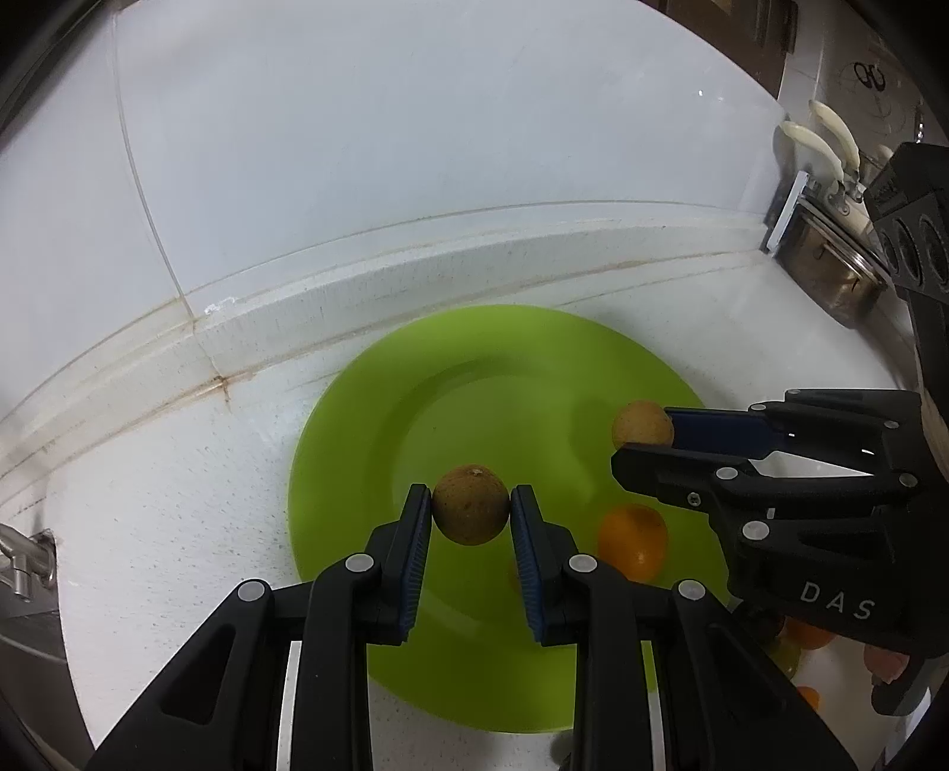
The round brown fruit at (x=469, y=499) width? 0.024 metres
